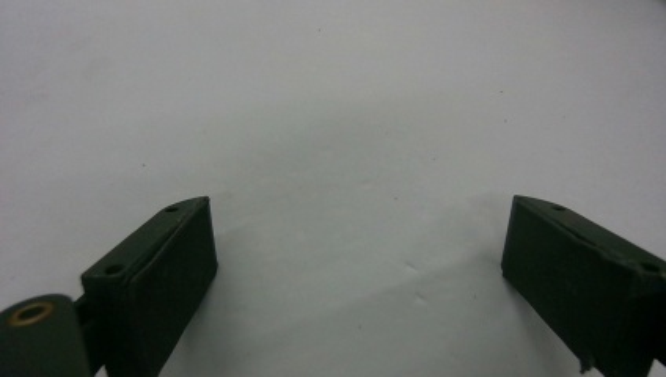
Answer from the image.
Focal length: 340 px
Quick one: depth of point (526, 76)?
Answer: Approximately 18 centimeters.
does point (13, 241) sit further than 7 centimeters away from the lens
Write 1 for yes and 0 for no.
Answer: 1
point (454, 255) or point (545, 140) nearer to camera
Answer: Point (454, 255).
